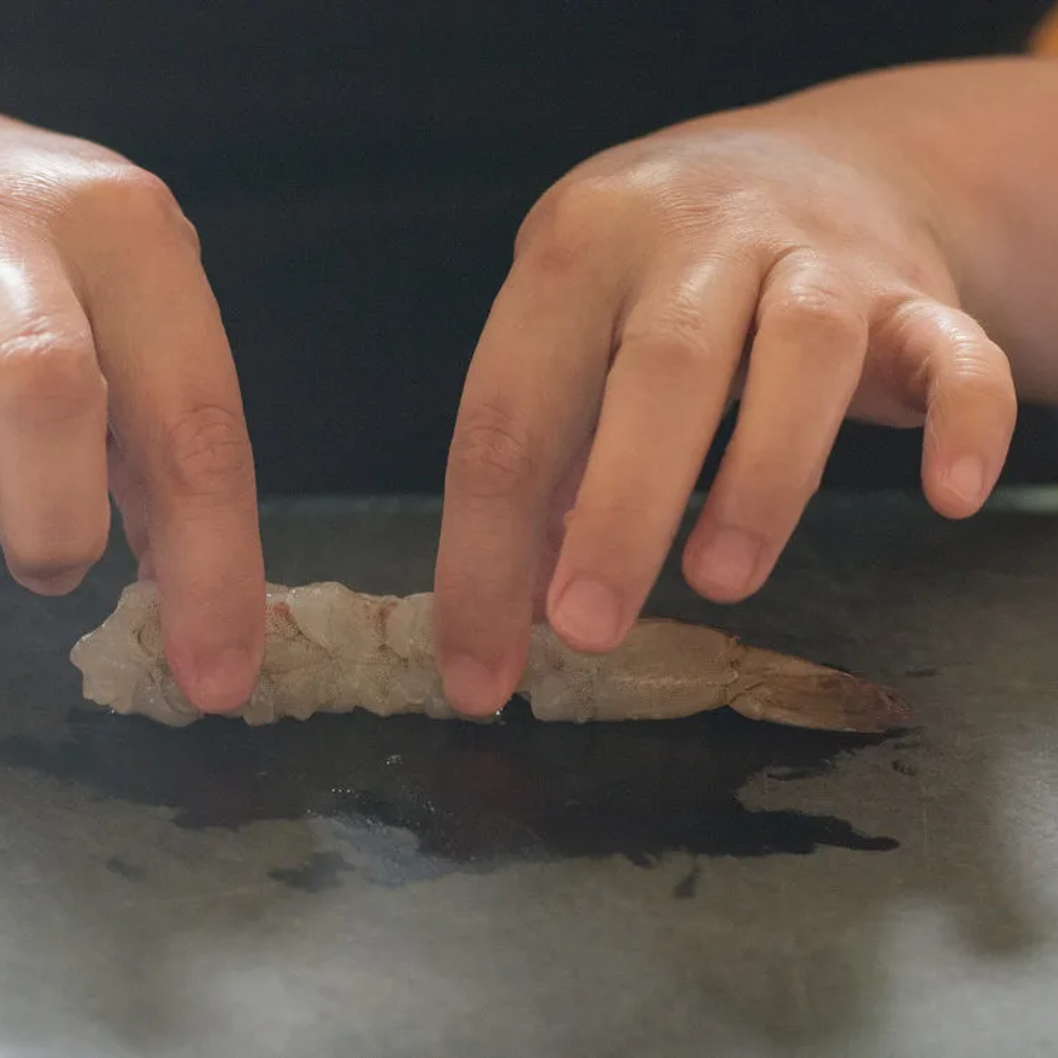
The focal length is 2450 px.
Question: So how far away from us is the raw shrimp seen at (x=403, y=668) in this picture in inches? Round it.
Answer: Approx. 17 inches

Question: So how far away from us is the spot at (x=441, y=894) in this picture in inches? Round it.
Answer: Approx. 15 inches

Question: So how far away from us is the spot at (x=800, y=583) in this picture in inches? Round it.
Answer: Approx. 19 inches

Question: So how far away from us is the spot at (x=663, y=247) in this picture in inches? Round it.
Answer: Approx. 16 inches

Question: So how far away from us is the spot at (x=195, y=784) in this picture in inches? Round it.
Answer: Approx. 16 inches

